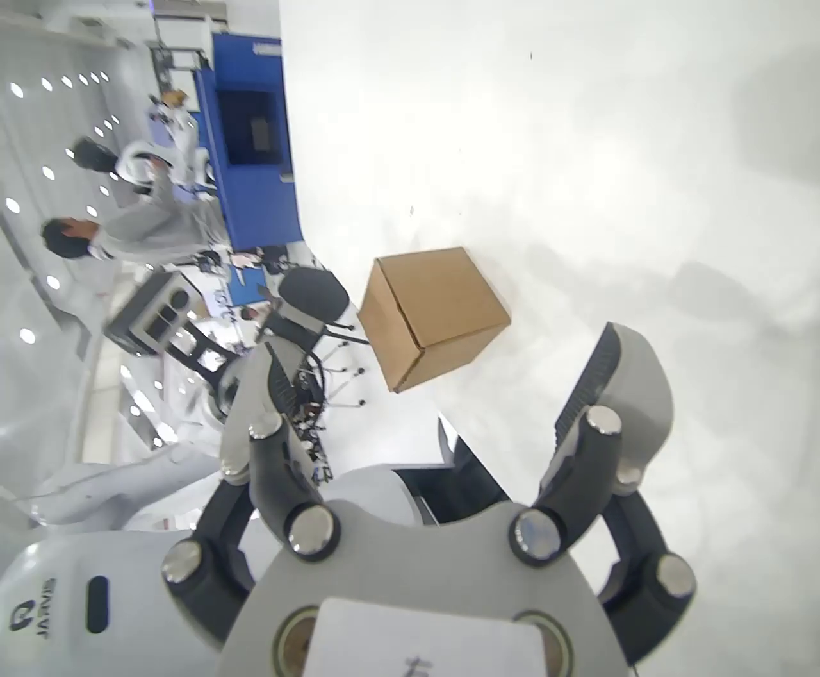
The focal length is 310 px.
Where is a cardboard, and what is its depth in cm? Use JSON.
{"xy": [428, 316], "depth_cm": 21.1}
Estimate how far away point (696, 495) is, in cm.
16.1
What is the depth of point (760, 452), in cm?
13.3
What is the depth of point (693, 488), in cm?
16.1
